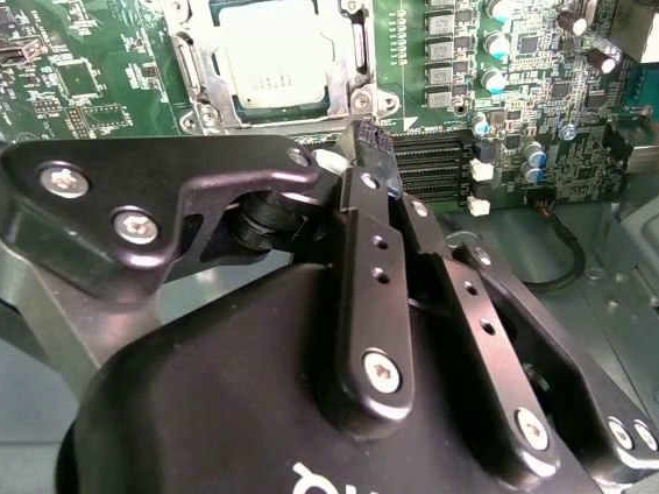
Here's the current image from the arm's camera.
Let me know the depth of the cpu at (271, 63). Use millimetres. 191 mm.
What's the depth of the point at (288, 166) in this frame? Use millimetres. 114 mm.
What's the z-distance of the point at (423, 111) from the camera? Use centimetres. 20.9 cm.
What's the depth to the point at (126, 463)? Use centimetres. 5.1 cm.
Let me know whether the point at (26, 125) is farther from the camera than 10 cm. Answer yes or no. Yes.
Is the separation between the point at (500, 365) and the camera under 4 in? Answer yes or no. Yes.
